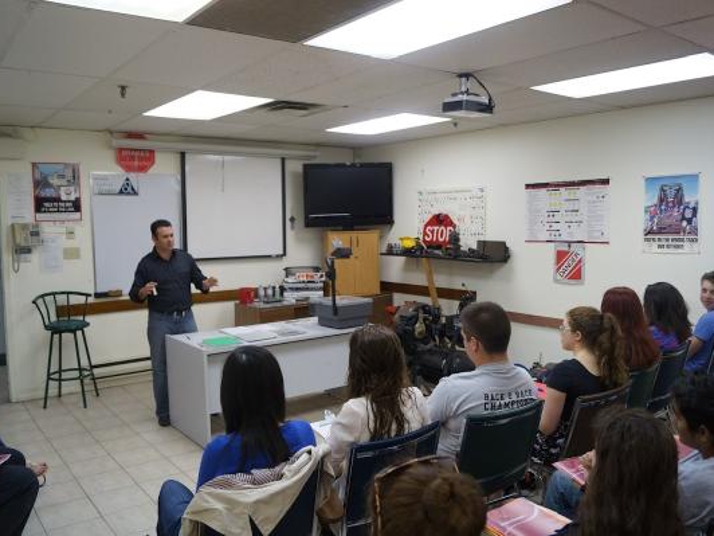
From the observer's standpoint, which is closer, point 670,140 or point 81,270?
point 670,140

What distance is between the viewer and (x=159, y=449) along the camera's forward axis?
4.15 meters

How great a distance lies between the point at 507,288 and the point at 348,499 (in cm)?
406

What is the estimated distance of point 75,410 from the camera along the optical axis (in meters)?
5.03

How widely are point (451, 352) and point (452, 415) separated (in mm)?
2649

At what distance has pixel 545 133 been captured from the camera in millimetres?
5342

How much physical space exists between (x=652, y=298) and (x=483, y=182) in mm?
2463

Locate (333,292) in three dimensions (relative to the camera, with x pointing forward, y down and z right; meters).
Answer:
(4.72, 0.20, -0.19)

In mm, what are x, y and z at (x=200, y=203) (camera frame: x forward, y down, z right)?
(6173, -689, -1674)

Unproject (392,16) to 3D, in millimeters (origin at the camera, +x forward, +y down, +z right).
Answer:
(2626, -1137, 161)

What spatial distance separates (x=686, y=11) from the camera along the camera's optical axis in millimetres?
2502

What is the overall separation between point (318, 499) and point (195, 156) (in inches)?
192

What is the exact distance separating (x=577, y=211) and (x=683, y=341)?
67.7 inches

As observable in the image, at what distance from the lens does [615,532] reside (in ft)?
4.71

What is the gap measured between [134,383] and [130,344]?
39cm

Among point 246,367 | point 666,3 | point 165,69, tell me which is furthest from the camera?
point 165,69

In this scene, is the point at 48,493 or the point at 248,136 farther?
the point at 248,136

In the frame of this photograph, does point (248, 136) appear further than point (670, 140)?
Yes

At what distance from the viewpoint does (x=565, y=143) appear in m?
5.20

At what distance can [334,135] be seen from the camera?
6165 millimetres

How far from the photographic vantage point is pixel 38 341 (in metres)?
5.36

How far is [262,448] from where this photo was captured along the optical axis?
186 centimetres

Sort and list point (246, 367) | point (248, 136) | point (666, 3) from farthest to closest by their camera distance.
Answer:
point (248, 136), point (666, 3), point (246, 367)
